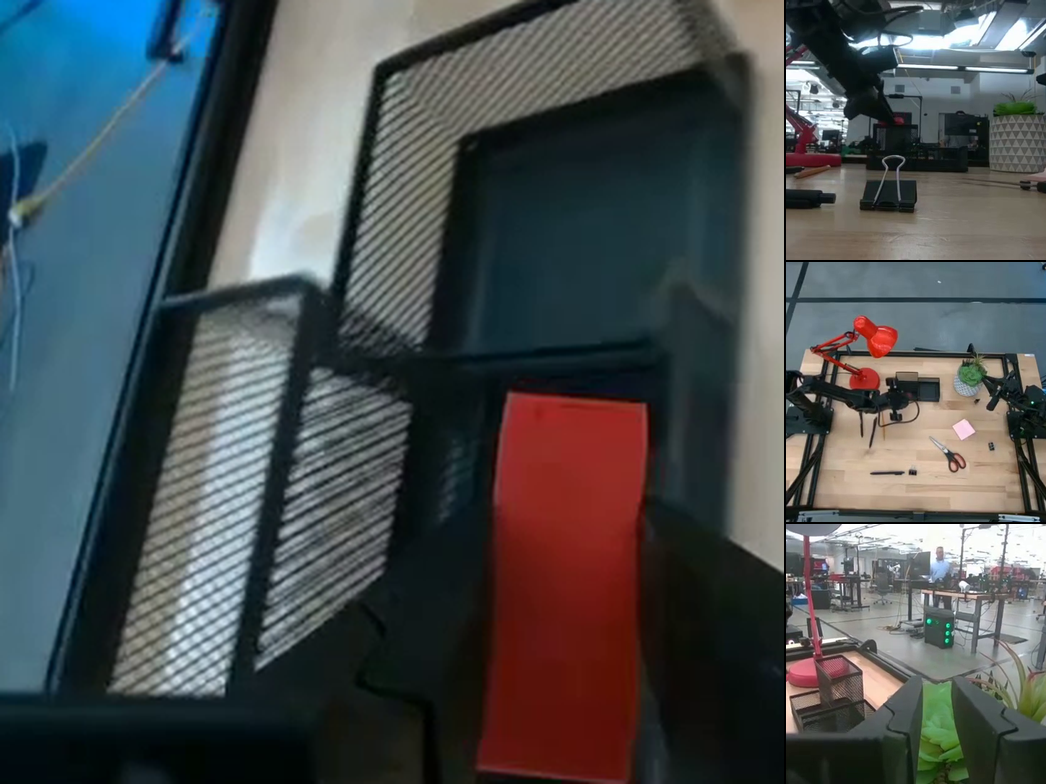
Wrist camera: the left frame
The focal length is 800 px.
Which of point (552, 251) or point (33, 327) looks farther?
point (33, 327)

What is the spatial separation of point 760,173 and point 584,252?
5.4 cm

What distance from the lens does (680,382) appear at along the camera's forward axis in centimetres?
17.0

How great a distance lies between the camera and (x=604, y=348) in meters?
0.176

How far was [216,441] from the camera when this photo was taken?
1.098 ft

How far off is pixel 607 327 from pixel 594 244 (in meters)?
0.029

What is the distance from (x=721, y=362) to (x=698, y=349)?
0.047 ft

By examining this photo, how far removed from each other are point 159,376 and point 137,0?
2773mm

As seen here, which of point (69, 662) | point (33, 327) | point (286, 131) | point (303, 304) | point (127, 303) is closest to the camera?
point (303, 304)

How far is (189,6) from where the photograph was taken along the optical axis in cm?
246.4

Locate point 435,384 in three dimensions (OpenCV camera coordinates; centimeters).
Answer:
(1.2, -0.2, 20.8)

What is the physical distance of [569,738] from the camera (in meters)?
0.098

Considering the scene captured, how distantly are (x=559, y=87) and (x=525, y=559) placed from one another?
0.597 ft

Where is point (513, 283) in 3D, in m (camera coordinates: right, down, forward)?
(0.039, -0.034, 0.251)

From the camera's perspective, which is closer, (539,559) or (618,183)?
(539,559)

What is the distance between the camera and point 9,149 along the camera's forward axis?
3.043m

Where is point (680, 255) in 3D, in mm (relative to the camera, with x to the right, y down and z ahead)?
(80, -38, 213)

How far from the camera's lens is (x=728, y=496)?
18.7 centimetres

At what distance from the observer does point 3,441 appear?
7.811 feet

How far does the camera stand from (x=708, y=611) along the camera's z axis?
7.6cm

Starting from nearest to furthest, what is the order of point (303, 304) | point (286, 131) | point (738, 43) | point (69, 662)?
point (303, 304) < point (738, 43) < point (69, 662) < point (286, 131)

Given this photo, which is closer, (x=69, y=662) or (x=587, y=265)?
(x=587, y=265)

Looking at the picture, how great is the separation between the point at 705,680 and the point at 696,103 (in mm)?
194
